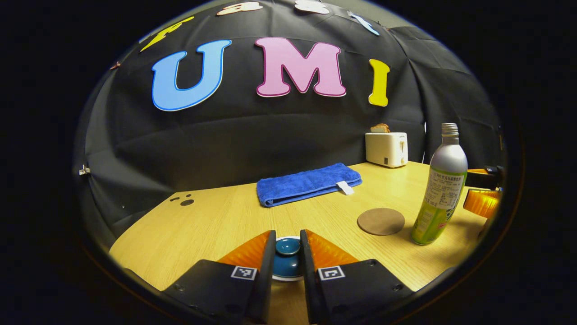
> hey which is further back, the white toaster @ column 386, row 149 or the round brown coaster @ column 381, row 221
white toaster
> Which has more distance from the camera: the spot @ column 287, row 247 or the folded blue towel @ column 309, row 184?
folded blue towel
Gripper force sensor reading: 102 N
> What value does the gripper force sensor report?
The gripper force sensor reports 102 N.
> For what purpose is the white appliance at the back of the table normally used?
It is normally used for toasting bread.
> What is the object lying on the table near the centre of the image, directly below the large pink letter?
It is a folded blue towel.
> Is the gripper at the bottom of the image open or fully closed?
The gripper is partly open, with a visible gap between its two fingers.
